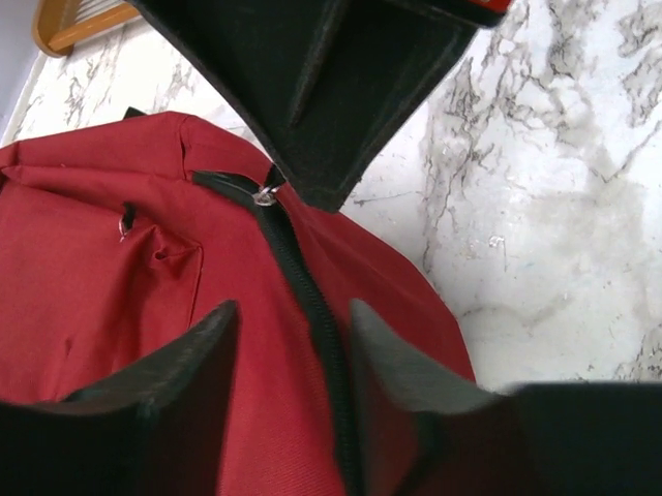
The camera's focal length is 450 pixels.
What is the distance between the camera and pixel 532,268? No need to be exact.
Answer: 231 mm
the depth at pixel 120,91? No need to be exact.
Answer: 431 mm
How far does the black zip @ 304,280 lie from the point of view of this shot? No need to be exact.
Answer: 146 mm
